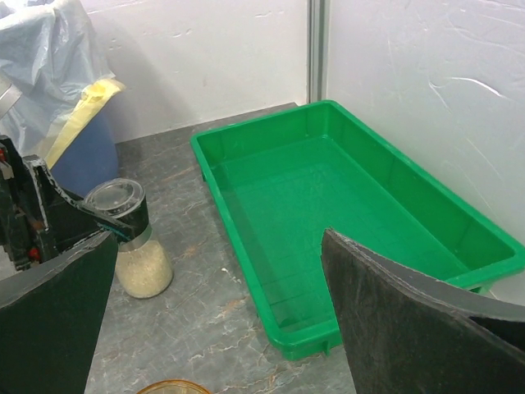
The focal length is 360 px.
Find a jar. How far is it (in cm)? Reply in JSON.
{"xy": [116, 197], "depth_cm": 34.8}
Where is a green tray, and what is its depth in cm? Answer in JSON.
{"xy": [305, 174], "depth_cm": 53.9}
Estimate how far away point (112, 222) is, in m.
0.325
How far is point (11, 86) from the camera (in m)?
0.257
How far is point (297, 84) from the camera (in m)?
0.723
